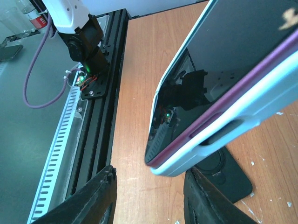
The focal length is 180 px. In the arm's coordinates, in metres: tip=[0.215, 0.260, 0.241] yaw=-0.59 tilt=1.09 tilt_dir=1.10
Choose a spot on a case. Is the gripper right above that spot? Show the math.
Case: pixel (242, 112)
Spot straight below the gripper: (151, 173)
Offset right in the picture ~ 0.037 m
Offset up in the picture ~ 0.003 m
Picture right, in the arm's axes = (cos(yaw), sin(yaw)) = (cos(-0.59), sin(-0.59)) = (0.831, -0.556)
Picture up, in the arm's axes = (-sin(yaw), cos(yaw)) = (0.556, 0.831)
Move = offset right * picture right + offset up * picture up = 0.037 * (0.831, -0.556) + 0.003 * (0.556, 0.831) = (0.032, -0.018) m
Target = tip + move = (0.215, 0.260) + (0.032, -0.018) = (0.247, 0.242) m
Distance to move = sqrt(0.032**2 + (-0.018)**2) = 0.037 m
Lined up (within 0.02 m)? 0.037 >= 0.02, so no
